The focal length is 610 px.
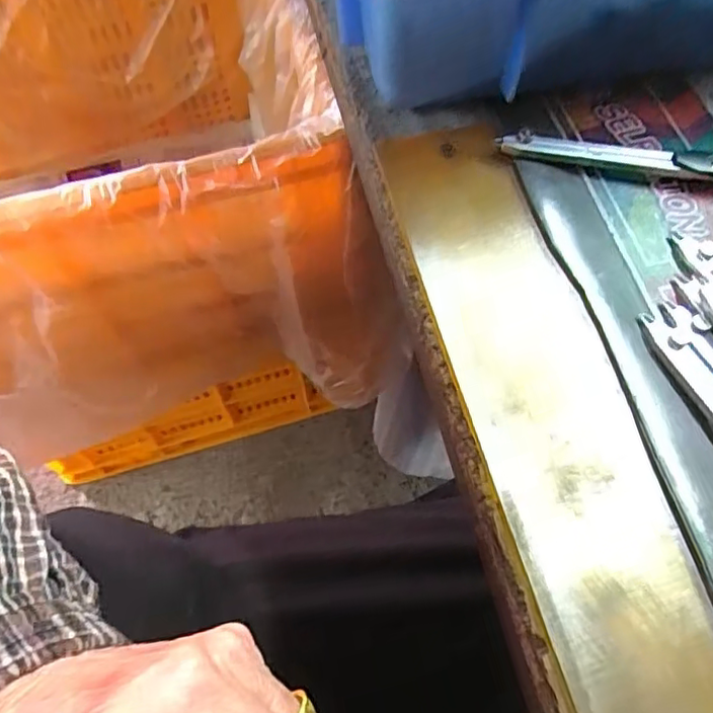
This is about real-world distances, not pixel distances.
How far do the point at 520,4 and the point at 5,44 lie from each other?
1.859ft

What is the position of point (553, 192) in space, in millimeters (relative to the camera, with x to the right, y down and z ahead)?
(81, -67, 245)

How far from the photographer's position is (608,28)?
249mm

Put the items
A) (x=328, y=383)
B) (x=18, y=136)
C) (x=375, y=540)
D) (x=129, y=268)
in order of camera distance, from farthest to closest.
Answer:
(x=18, y=136), (x=328, y=383), (x=129, y=268), (x=375, y=540)

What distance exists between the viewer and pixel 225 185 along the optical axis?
0.429 metres

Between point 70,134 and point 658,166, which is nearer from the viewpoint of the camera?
point 658,166

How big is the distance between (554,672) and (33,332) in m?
0.451

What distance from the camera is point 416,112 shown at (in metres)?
0.273

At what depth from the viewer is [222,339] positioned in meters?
0.619

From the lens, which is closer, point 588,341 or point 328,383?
point 588,341

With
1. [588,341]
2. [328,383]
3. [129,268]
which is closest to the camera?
[588,341]

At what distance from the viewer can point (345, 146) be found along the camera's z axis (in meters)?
0.441

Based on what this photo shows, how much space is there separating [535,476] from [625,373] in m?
0.051

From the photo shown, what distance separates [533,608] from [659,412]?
0.255 feet

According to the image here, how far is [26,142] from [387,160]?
23.35 inches

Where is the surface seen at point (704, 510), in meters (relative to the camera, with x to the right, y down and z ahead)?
(0.107, 0.047, 0.183)

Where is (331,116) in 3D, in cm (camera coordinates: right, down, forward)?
(-1.8, -17.7, 44.6)

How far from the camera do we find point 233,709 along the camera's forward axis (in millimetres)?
162

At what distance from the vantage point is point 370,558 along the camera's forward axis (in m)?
0.309

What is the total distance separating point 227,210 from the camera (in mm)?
451

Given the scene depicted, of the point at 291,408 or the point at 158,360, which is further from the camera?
the point at 291,408

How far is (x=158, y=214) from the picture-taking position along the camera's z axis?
17.27 inches

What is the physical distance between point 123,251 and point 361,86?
26.4 cm
